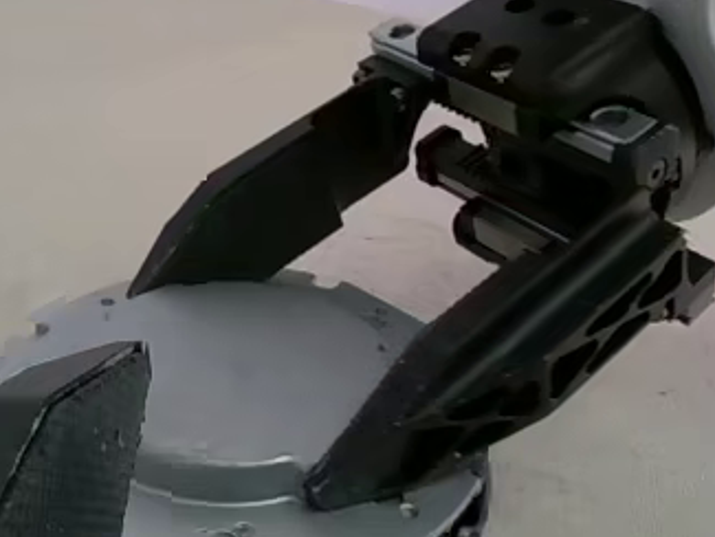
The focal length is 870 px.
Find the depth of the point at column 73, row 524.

approx. 7.7cm

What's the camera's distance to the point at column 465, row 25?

approx. 16.8cm

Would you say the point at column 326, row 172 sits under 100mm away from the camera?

nope

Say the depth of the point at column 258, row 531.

approx. 13.1cm

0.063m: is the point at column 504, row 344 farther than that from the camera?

yep

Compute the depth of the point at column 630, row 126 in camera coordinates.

approx. 14.9cm

